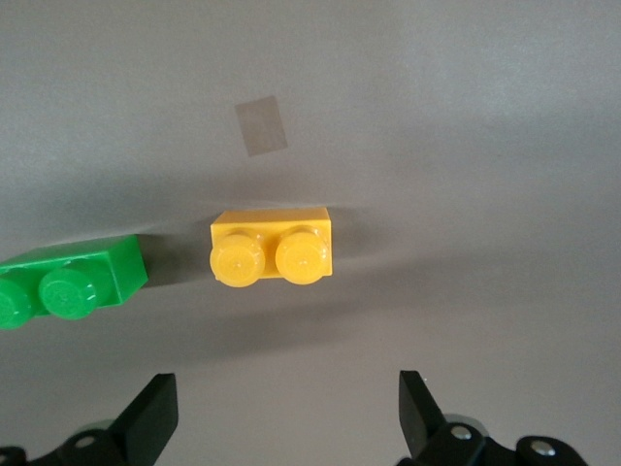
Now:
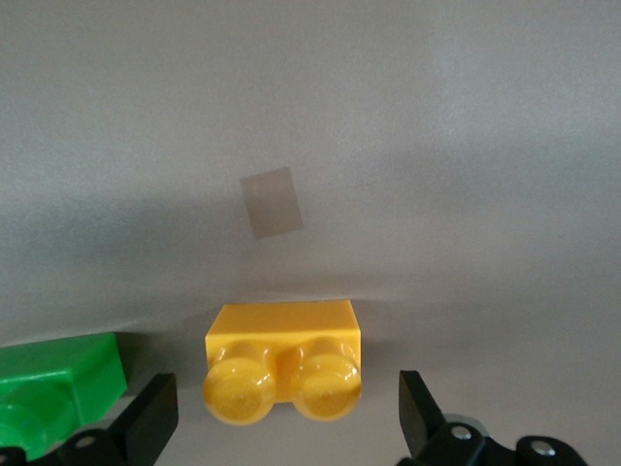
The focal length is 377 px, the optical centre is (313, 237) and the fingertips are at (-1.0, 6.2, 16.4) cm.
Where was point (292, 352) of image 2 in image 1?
[278, 238]
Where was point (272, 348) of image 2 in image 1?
[262, 233]
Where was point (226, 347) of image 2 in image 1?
[227, 231]
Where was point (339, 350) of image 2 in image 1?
[313, 233]
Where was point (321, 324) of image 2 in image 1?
[300, 217]
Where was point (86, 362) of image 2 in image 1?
[118, 249]
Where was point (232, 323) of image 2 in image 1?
[231, 218]
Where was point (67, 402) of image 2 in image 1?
[107, 275]
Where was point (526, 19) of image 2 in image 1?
out of view
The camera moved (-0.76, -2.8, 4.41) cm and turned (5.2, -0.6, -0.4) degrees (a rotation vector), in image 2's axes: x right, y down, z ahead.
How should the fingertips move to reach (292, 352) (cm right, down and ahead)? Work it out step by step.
Match in image 1: (278, 238)
Lens distortion: small
Corrected for the turn = (278, 238) rotated by (-5.2, 0.6, 0.4) degrees = (282, 272)
Shift in y = 272 - 352 = -80 px
Pixels from centre = 272 - 237 = 35 px
Depth = (focal length * move down - pixels from centre * move ahead) / shift = (377 * (-2.8) - 35 * 4.41) / (-80) = (-1055.6 - 154.35) / (-80) = -1209.95 / (-80) = 15.1 cm
Right of the camera = (x - centre x) * depth / focal length = (292 - 313) * 15.1 / 377 = -0.8 cm
Down from the camera = (y - centre y) * depth / focal length = (352 - 237) * 15.1 / 377 = 4.6 cm
From the fingertips = (right, down, depth) - fingertips = (-0.8, 4.6, 15.1) - (-1.0, 6.2, 16.4) = (0.2, -1.6, -1.3) cm
If I closed now, would that point be between the fingertips? maybe
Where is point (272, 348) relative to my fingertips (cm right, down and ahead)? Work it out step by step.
Match in image 1: (262, 233)
Lens distortion: small
Corrected for the turn = (262, 233) rotated by (-5.2, 0.6, 0.4) degrees = (266, 267)
Shift in y = 267 - 348 = -81 px
Pixels from centre = 267 - 237 = 30 px
Depth = (focal length * move down - pixels from centre * move ahead) / shift = (377 * (-2.8) - 30 * 4.41) / (-81) = (-1055.6 - 132.3) / (-81) = -1187.9 / (-81) = 14.7 cm
Right of the camera = (x - centre x) * depth / focal length = (272 - 313) * 14.7 / 377 = -1.6 cm
Down from the camera = (y - centre y) * depth / focal length = (348 - 237) * 14.7 / 377 = 4.3 cm
From the fingertips = (right, down, depth) - fingertips = (-1.6, 4.3, 14.7) - (-1.0, 6.2, 16.4) = (-0.6, -1.9, -1.7) cm
If I closed now, would that point be between the fingertips? no
